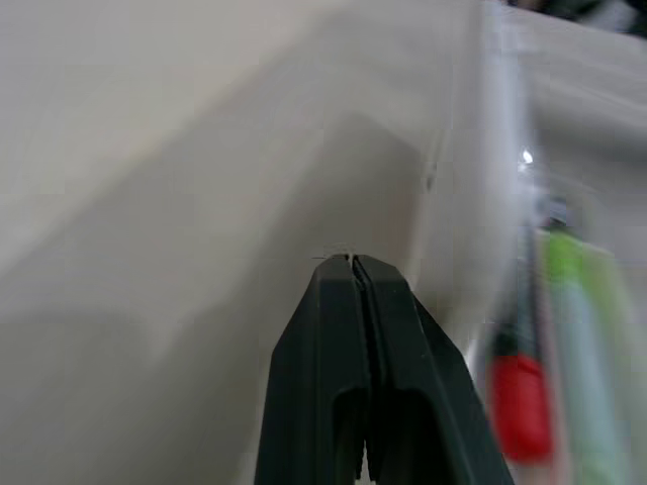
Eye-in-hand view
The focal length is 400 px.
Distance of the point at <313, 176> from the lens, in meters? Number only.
0.207

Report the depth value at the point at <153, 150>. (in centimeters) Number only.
20.2

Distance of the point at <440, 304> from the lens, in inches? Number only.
3.4

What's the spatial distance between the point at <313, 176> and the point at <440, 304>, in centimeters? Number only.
13.4

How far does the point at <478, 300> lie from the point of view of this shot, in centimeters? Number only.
7.9

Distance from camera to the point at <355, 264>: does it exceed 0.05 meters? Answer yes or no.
yes

